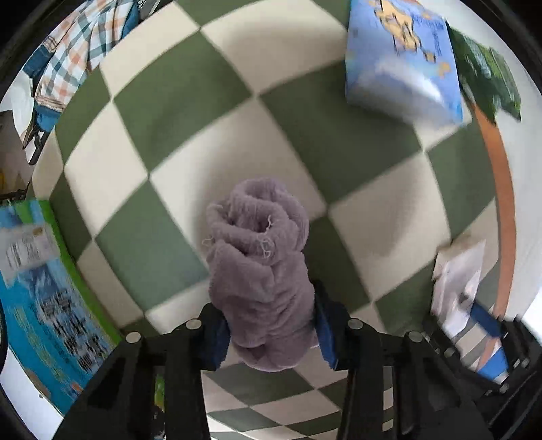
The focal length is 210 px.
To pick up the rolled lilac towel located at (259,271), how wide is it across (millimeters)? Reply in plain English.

The rolled lilac towel located at (259,271) measures 45mm across.

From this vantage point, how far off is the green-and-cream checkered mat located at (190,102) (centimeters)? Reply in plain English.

The green-and-cream checkered mat located at (190,102) lies at roughly 9.5cm from the camera.

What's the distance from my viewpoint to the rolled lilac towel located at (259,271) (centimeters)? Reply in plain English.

The camera is separated from the rolled lilac towel located at (259,271) by 8.4cm.

